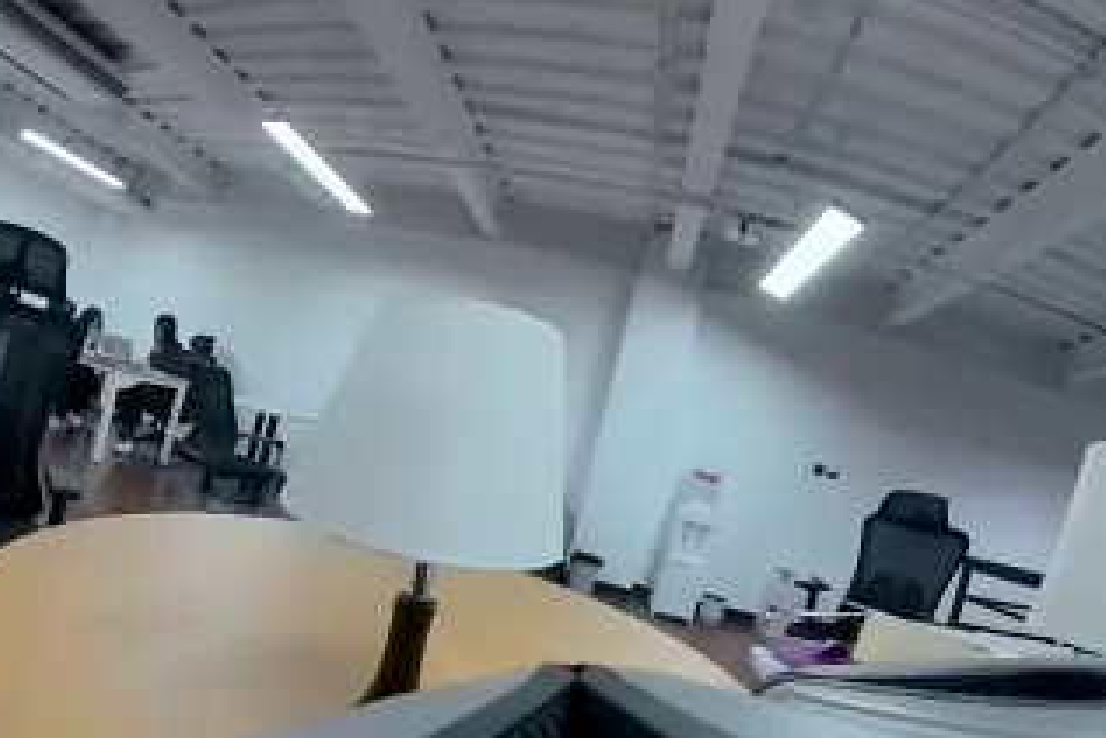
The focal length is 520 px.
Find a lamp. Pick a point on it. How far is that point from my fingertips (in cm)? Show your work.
Where the fingertips would meet: at (607, 644), depth ≈ 11.0 cm
Lamp: at (432, 442), depth ≈ 31.4 cm
Forward = object depth - fingertip depth = 31.4 - 11.0 = 20.4 cm
Right of the fingertips ≈ -9.3 cm
Down from the fingertips ≈ -2.9 cm
Distance = sqrt(forward^2 + right^2 + down^2) = sqrt(20.4^2 + (-9.3)^2 + (-2.9)^2) = 22.6 cm
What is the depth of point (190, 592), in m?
0.53
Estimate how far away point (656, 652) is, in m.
0.80
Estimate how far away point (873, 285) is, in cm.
420.2
